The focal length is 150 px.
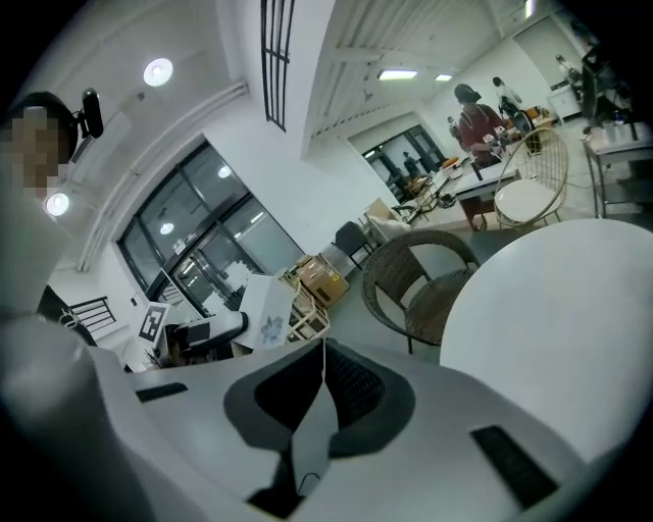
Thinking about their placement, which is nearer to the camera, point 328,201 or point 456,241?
point 456,241

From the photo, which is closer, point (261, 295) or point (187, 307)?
point (261, 295)

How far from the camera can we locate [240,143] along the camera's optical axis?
95.54 inches

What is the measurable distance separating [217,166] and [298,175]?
1830 mm

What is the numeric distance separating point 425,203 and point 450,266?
2.683 m

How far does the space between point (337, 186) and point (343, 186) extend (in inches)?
5.17

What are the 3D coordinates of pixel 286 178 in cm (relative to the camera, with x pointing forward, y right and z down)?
(271.9, -76.7, -167.1)

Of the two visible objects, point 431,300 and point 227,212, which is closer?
point 431,300

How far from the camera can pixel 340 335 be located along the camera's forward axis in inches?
59.73

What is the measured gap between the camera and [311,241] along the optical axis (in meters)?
2.965

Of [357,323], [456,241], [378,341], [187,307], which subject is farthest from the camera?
[187,307]

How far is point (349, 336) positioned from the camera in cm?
140.8

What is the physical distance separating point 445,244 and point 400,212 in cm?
265.2

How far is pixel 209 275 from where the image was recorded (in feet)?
8.902

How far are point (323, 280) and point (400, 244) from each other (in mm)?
1548

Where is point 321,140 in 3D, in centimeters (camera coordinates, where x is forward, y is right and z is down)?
(276.3, -8.3, -266.2)

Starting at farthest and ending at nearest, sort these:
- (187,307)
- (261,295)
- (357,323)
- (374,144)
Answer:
(374,144)
(187,307)
(357,323)
(261,295)

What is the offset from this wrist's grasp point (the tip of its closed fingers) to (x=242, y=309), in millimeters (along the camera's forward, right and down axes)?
(66, -95, 2)

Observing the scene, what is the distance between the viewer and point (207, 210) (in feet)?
8.604

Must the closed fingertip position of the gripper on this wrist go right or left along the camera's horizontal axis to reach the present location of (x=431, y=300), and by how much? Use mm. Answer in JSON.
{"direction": "right", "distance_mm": 508}

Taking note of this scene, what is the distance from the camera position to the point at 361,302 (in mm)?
1776

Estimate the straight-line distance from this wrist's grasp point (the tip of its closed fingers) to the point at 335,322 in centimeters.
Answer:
182.4

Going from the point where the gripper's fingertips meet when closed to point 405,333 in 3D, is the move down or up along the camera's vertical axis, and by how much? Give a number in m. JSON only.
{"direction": "down", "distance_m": 0.194}

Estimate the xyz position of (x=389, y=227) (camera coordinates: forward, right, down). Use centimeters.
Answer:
(237.7, 103.4, -60.6)

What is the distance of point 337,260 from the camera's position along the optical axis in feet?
9.129

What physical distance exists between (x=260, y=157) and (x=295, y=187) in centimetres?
95.9

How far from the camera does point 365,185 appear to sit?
3051 mm
